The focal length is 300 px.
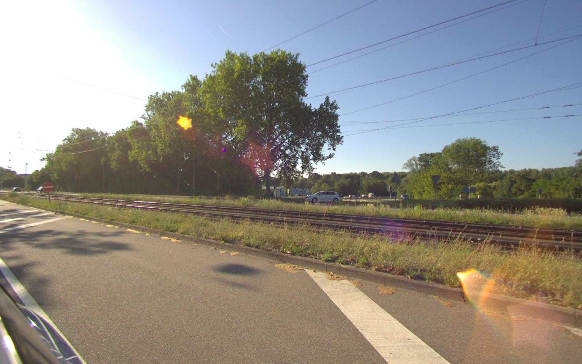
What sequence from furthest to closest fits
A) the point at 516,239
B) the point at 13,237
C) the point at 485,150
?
the point at 485,150 → the point at 13,237 → the point at 516,239

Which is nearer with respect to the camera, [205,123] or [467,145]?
[205,123]

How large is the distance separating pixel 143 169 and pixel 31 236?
5390 cm

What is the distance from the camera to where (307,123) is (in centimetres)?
3561

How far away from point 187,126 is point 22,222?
27235 millimetres

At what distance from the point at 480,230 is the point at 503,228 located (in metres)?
0.86

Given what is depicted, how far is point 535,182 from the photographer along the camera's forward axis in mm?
55994

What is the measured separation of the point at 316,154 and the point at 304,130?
5.03 meters

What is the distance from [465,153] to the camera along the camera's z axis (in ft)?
256

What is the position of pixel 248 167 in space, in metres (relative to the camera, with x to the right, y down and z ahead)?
(-5.42, -1.85, 43.04)

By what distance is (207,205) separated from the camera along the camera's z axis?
2189 centimetres

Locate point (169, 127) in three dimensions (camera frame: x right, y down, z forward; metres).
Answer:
(-15.87, -7.00, 41.06)

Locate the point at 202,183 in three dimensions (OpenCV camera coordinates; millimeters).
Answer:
(-15328, 359, 54816)

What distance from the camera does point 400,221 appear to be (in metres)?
11.8

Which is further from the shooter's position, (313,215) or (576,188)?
(576,188)

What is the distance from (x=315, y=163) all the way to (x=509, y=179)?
47128mm

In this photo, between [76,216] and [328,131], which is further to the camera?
[328,131]

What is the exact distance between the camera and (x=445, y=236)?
805 centimetres

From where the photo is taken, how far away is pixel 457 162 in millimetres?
78045

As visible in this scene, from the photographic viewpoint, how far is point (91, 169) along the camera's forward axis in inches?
3140

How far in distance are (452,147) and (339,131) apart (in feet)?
187

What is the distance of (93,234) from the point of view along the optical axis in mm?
9617

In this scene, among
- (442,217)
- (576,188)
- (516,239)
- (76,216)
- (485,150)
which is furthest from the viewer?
(485,150)
